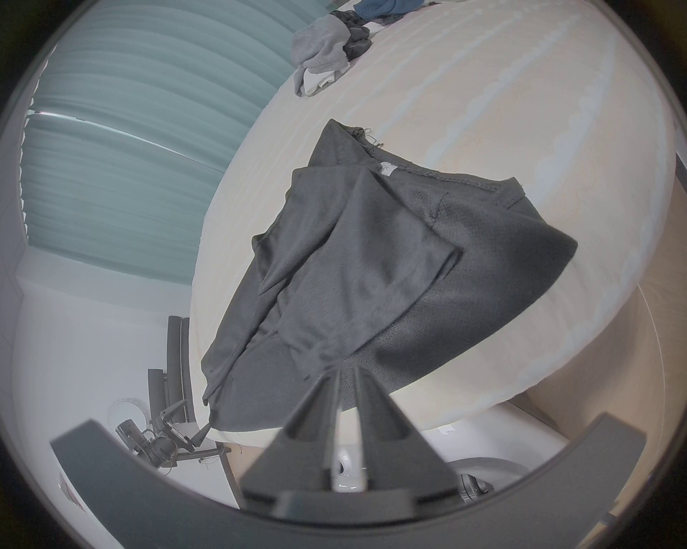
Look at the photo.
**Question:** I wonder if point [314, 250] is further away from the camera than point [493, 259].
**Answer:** yes

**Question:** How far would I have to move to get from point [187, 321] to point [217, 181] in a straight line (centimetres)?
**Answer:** 166.1 centimetres

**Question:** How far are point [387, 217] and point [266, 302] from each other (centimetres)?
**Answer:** 16.2 centimetres

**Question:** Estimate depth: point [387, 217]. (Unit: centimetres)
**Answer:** 11.8 centimetres

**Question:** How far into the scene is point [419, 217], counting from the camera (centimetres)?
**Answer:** 10.6 centimetres

